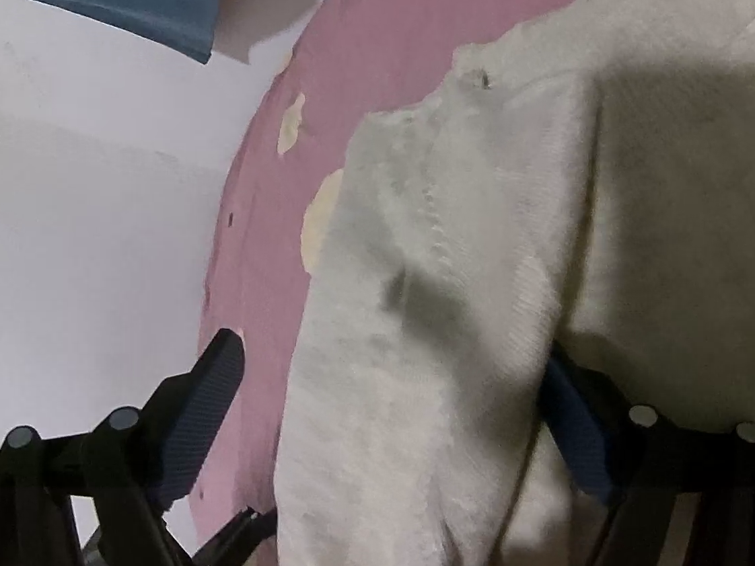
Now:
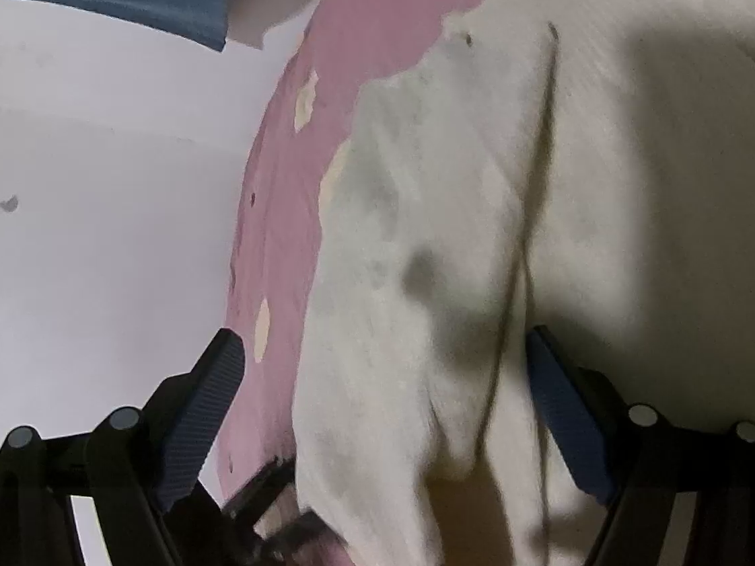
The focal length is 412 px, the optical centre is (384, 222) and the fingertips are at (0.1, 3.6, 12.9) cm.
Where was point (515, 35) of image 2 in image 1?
[541, 78]
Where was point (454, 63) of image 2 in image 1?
[465, 103]
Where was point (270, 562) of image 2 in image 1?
out of view
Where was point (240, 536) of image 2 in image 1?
out of view
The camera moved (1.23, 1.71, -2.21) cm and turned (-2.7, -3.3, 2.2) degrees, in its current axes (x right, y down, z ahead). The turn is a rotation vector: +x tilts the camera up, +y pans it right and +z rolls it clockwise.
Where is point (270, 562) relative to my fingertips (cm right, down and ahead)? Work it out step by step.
Match in image 1: out of view, so can't triangulate
Estimated depth ≈ 16.6 cm
Right of the camera ≈ -6.5 cm
Down from the camera ≈ 19.3 cm
From the fingertips = (right, down, depth) − fingertips = (-6.5, 19.3, 16.6) − (0.1, 3.6, 12.9) = (-6.6, 15.7, 3.7) cm
Between the fingers? no
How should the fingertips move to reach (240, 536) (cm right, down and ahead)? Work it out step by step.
Match in image 1: out of view, so can't triangulate
Estimated depth ≈ 22.7 cm
Right of the camera ≈ -10.8 cm
Down from the camera ≈ 23.6 cm
From the fingertips = (right, down, depth) − fingertips = (-10.8, 23.6, 22.7) − (0.1, 3.6, 12.9) = (-10.9, 20.0, 9.8) cm
Between the fingers? no
